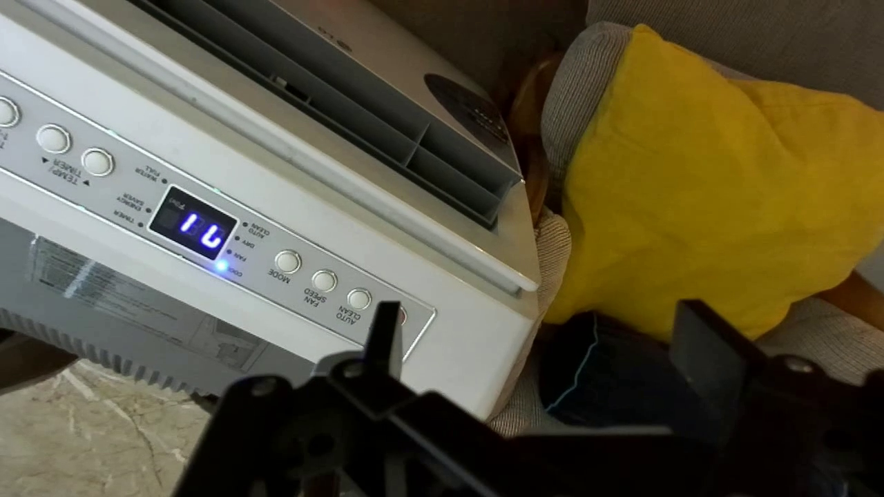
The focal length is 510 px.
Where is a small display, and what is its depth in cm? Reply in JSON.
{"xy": [191, 223], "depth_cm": 29.7}
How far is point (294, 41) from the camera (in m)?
0.353
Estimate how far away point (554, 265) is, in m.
0.580
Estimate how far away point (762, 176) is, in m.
0.553
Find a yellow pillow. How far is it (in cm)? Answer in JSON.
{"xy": [722, 206], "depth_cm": 58.1}
